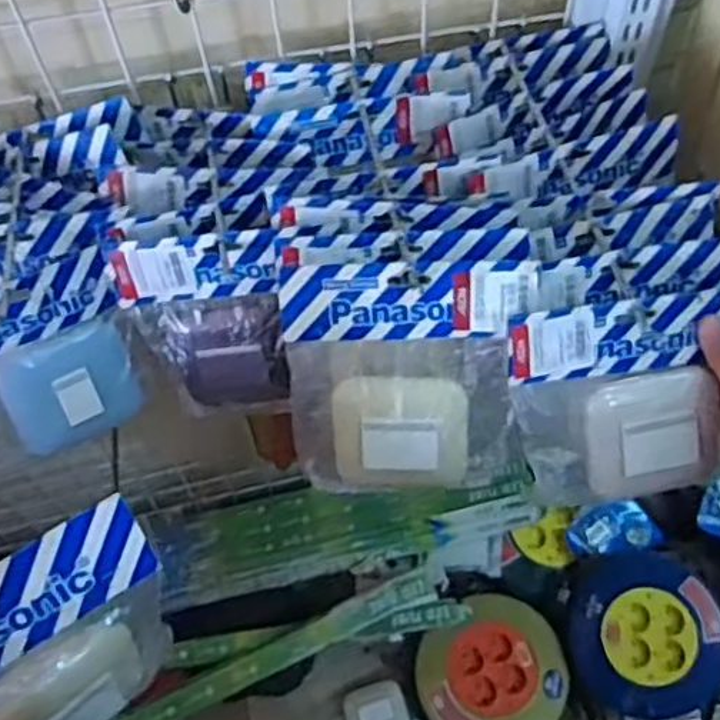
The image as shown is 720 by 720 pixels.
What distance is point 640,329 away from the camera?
1.577ft

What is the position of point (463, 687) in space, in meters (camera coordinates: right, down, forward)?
(0.141, 0.441, 1.188)

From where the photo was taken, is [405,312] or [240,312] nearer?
[405,312]

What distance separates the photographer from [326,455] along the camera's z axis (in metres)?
0.548

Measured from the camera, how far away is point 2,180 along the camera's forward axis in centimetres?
60.1

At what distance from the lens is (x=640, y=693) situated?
1159mm

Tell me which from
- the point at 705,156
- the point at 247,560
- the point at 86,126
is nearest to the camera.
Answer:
the point at 86,126

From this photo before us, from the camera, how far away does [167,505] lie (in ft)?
3.966

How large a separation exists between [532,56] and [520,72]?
16 millimetres

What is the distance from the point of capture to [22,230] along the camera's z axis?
0.557m

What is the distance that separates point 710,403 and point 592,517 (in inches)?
32.55

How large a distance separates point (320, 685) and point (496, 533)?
1.088 ft

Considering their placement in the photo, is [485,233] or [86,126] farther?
[86,126]

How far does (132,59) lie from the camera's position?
0.605 m

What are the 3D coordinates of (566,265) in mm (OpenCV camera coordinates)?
(119, -55, 494)

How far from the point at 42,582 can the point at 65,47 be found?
1.274 feet

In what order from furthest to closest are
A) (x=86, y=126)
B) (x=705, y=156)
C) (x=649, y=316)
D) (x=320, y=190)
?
(x=705, y=156) → (x=86, y=126) → (x=320, y=190) → (x=649, y=316)

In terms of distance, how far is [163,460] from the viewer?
1.193 m

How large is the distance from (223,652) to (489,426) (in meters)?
0.823

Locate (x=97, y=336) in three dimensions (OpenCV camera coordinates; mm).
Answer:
(-167, -16, 564)

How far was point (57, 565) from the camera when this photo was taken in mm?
386

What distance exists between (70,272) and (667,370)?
363 millimetres

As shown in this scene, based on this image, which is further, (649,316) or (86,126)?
(86,126)
